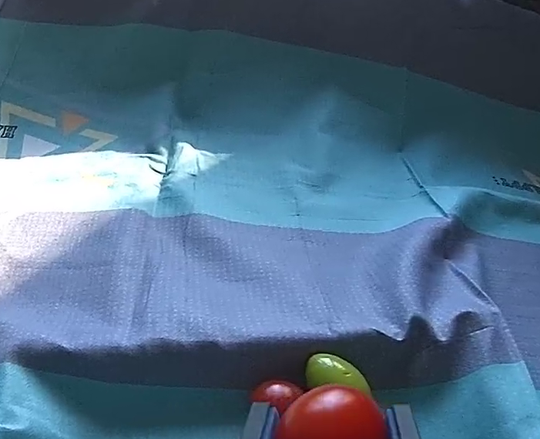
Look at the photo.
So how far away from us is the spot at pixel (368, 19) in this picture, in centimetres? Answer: 51.5 centimetres
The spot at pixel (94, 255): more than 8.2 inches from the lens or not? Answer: yes
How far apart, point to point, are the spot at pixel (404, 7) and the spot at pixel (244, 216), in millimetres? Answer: 342 millimetres
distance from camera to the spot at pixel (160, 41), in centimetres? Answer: 47.6 centimetres
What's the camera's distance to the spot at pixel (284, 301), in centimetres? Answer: 29.0 centimetres
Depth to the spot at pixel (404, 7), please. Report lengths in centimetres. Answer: 51.9 centimetres
